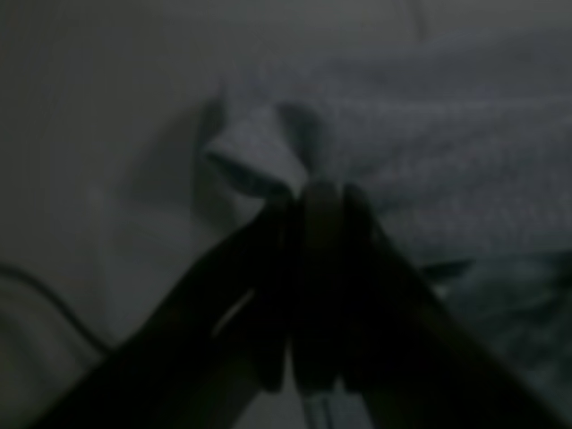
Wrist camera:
From this vantage point, how far off is pixel (15, 294)? roughly 17.7 cm
What's the distance between pixel (328, 4) and pixel (125, 55)? roughly 7.9 cm
please estimate depth for pixel (74, 249) roughly 17.9 cm
the depth at pixel (125, 55)? roughly 18.6 cm
does pixel (29, 111) sit further than 8.1 cm away from the lens yep
